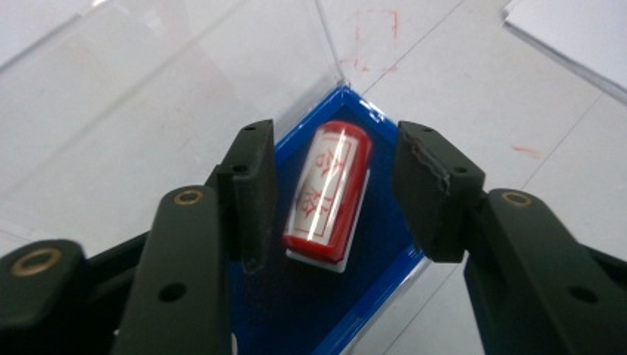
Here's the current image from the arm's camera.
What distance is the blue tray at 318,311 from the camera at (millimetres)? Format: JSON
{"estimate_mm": 131}

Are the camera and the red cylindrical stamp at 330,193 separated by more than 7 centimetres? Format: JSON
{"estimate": true}

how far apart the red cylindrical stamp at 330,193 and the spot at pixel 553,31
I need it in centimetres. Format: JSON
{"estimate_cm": 16.9}

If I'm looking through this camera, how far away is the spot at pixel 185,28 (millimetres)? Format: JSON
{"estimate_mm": 198}

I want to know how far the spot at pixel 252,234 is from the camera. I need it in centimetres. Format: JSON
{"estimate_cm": 8.5}

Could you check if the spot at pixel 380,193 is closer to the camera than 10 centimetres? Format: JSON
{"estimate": false}

